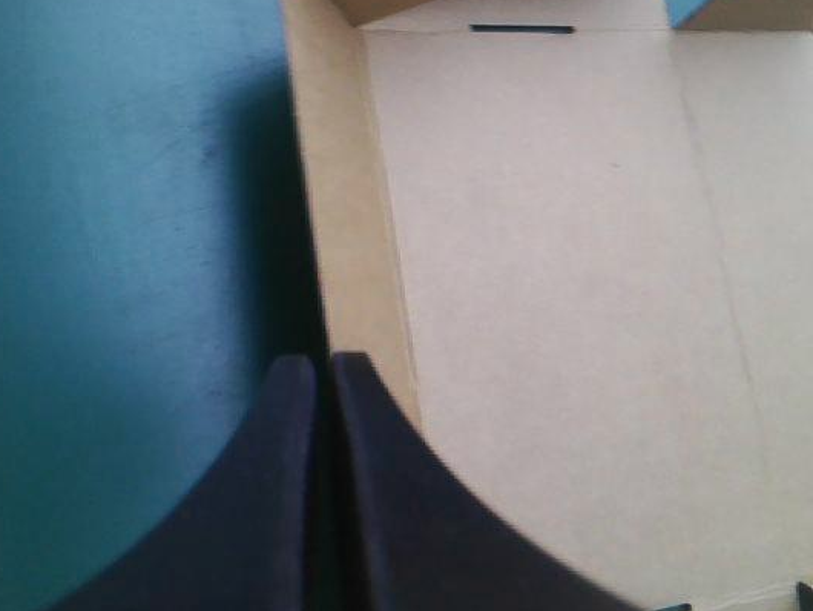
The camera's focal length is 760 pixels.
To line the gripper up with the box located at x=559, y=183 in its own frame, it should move 12.2 cm right and 4.9 cm down.
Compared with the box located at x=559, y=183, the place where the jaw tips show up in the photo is lower.
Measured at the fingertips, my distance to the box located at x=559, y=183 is 28.8 cm.
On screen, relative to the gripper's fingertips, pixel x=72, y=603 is lower.
